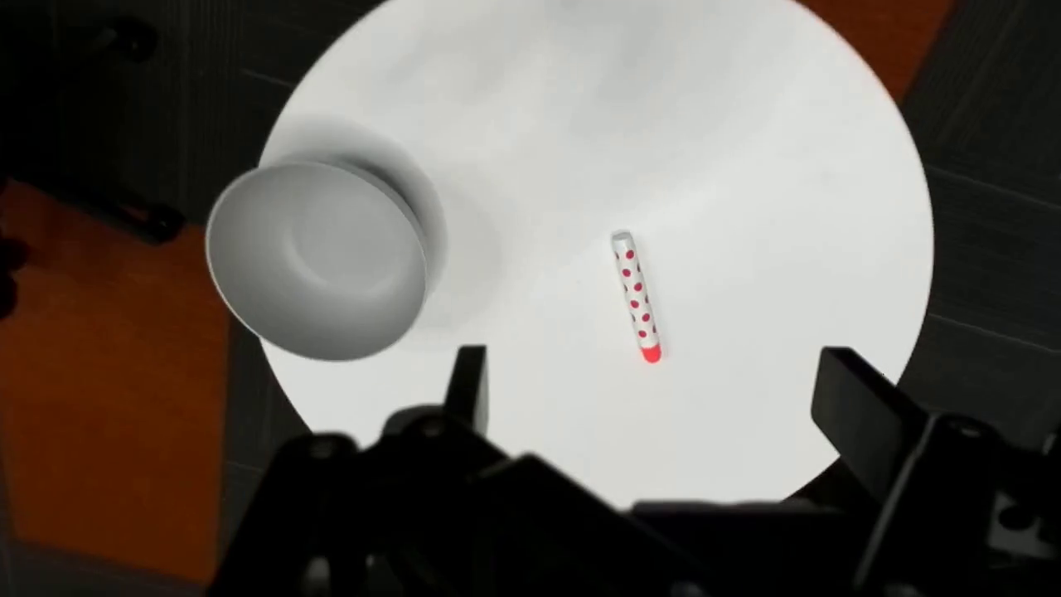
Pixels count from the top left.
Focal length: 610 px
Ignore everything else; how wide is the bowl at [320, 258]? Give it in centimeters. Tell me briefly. The bowl at [320, 258] has a width of 17.2cm.
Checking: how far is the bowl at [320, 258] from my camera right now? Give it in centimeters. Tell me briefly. From the lens, the bowl at [320, 258] is about 53.8cm away.
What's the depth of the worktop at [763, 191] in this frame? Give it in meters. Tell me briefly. The worktop at [763, 191] has a depth from the camera of 0.493m.
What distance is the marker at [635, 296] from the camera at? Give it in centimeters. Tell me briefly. From the lens, the marker at [635, 296] is about 53.3cm away.
